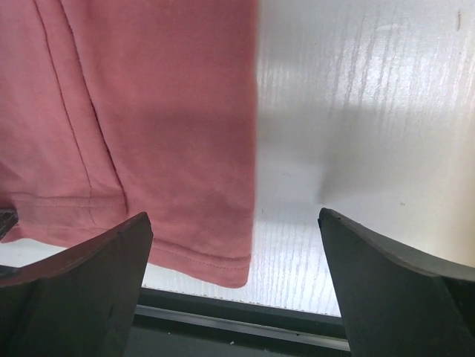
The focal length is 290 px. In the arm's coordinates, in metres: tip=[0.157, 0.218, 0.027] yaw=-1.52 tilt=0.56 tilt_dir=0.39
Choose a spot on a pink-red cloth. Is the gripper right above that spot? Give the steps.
Pink-red cloth: at (128, 97)
Where the gripper would land: (240, 193)
Gap right in the picture ≈ -0.063 m
Gap up in the picture ≈ 0.054 m
Picture right, in the arm's axes = (cos(yaw), sin(yaw)) = (cos(-1.52), sin(-1.52)) = (0.051, -0.999)
Picture up, in the arm's axes = (-sin(yaw), cos(yaw)) = (0.999, 0.051)
Move = gap right * picture right + gap up * picture up = -0.063 * (0.051, -0.999) + 0.054 * (0.999, 0.051) = (0.051, 0.066) m
New position = tip + move = (0.157, 0.218) + (0.051, 0.066) = (0.208, 0.284) m
Length of the move = sqrt(0.051^2 + 0.066^2) = 0.083 m
Lined up (within 0.02 m)? 0.083 >= 0.02, so no
